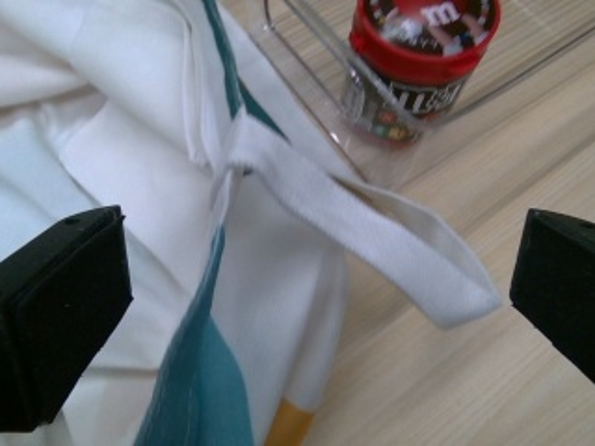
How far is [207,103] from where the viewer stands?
170 millimetres

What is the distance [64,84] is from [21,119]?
1.39 inches

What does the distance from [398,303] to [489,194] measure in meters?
0.09

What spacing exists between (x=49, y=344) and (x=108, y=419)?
0.14 meters

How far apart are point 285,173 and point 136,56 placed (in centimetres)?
13.7

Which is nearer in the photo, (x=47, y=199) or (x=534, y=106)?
(x=47, y=199)

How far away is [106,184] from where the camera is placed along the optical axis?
232mm

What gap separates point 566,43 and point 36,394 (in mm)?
340

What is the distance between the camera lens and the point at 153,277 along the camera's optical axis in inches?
8.35

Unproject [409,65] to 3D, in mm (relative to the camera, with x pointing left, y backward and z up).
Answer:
(-50, -178, 69)

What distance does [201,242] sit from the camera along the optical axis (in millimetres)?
202

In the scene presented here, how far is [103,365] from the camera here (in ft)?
0.59

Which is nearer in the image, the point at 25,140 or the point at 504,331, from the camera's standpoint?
the point at 504,331

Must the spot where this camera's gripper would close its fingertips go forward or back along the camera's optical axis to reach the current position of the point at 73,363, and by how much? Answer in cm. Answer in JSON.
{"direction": "back", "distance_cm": 3.9}

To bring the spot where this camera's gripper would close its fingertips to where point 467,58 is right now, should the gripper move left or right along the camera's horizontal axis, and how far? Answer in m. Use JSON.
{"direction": "right", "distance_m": 0.065}

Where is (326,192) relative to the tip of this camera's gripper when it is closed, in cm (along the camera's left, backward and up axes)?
(-0.1, -2.6, 1.2)

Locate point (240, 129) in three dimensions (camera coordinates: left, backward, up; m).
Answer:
(0.018, -0.128, 0.030)

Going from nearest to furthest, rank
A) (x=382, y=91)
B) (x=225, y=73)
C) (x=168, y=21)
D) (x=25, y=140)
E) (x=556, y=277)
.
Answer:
(x=556, y=277)
(x=225, y=73)
(x=382, y=91)
(x=168, y=21)
(x=25, y=140)

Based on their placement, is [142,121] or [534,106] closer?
[142,121]

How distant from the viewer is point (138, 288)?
0.691ft

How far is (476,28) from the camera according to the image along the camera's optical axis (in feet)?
0.57

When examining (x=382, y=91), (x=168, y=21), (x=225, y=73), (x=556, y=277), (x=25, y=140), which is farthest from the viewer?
(x=25, y=140)

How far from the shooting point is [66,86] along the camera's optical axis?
23.8 cm

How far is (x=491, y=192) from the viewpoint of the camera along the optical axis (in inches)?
9.28

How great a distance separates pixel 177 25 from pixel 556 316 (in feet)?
0.71

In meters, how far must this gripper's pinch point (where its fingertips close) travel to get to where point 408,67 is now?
0.11

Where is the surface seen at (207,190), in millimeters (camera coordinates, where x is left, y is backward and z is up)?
(50, -221, 18)
